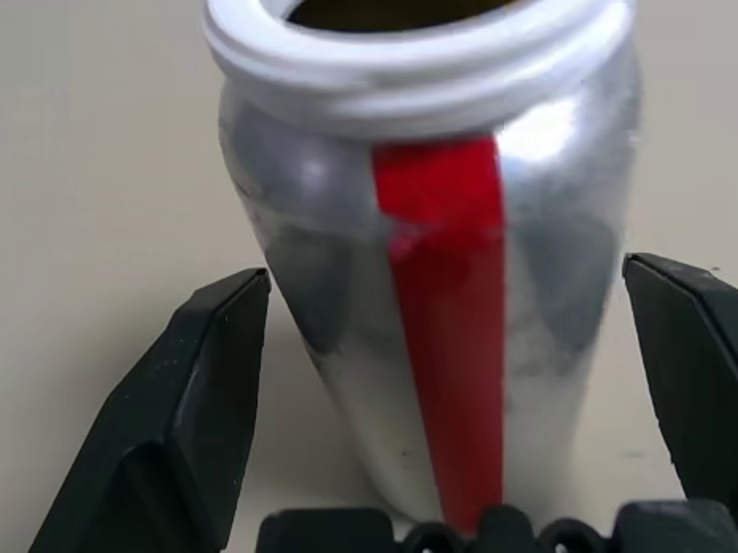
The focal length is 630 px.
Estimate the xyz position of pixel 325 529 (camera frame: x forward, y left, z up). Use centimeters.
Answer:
(6.5, 0.4, -2.6)

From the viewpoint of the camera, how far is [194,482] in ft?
0.277

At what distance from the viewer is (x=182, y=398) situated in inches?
3.36

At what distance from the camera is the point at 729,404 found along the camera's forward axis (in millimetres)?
82

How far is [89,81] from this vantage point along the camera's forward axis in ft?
0.981

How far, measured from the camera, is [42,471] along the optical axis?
16.9 cm

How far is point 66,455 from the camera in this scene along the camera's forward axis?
170 mm

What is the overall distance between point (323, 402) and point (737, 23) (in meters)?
0.229

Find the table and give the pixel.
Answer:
[35,194]

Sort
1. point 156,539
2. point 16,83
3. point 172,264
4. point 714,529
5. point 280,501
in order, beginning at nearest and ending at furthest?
point 714,529 → point 156,539 → point 280,501 → point 172,264 → point 16,83

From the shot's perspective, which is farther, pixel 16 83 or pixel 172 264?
pixel 16 83

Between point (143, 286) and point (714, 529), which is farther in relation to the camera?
point (143, 286)

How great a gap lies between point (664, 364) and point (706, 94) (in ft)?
0.531

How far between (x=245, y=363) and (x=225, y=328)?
1.0 cm

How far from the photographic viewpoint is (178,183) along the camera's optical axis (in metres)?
0.238

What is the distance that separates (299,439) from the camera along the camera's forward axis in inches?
6.42

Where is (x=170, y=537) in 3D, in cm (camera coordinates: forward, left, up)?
(8.7, 2.7, -3.5)

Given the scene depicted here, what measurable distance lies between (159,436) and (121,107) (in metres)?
0.236

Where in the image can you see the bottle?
(419, 275)
